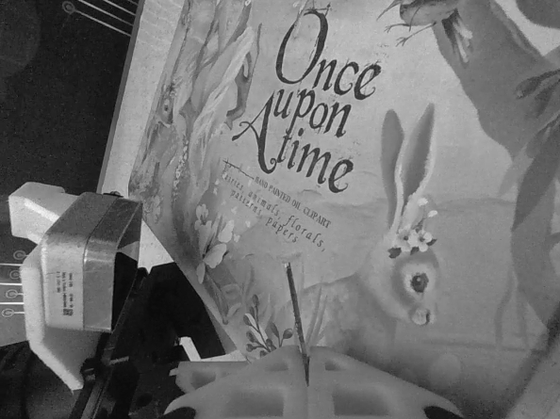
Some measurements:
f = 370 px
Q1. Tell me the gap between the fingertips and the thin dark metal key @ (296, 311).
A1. 0.021 metres

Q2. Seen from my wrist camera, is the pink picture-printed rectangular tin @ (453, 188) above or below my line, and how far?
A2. Up by 0.043 metres

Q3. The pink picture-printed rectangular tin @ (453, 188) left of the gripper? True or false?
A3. False

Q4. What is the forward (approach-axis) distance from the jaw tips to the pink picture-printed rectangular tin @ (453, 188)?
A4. 0.011 metres

